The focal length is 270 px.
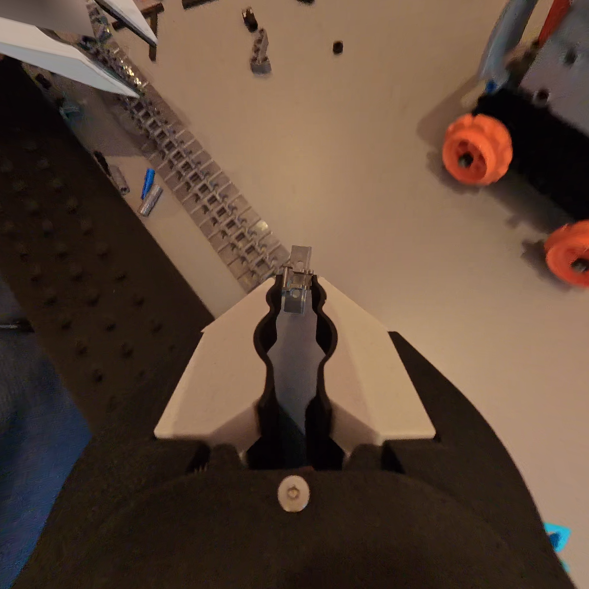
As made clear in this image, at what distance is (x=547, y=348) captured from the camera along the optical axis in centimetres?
14.9

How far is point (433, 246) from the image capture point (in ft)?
0.56

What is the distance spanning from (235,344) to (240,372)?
0.041 feet

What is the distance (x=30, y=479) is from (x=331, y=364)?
0.24m

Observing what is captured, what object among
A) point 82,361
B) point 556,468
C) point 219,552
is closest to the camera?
point 219,552

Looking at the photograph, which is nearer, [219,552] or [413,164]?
[219,552]

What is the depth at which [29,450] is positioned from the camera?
189mm

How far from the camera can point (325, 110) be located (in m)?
0.20

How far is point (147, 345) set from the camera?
6.49 inches

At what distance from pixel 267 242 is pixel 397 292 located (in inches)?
3.60

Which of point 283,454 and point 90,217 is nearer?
point 283,454

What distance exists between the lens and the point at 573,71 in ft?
0.38

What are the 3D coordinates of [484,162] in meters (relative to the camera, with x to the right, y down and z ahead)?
(0.106, -0.073, 0.154)

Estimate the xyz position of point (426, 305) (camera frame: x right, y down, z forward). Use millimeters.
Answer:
(80, 7, 164)

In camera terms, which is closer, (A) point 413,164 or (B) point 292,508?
(B) point 292,508

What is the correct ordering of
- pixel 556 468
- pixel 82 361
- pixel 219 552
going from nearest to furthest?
pixel 219 552
pixel 556 468
pixel 82 361

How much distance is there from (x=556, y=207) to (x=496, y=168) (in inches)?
2.07

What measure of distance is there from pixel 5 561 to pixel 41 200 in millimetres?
237

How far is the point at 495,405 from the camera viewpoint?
5.78 inches

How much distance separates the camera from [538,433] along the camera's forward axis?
0.462ft

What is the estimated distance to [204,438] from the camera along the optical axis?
0.201 ft

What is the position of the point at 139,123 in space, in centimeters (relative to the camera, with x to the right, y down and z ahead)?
(-12.4, -13.6, 22.6)

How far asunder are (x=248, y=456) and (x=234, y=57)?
11.32 inches
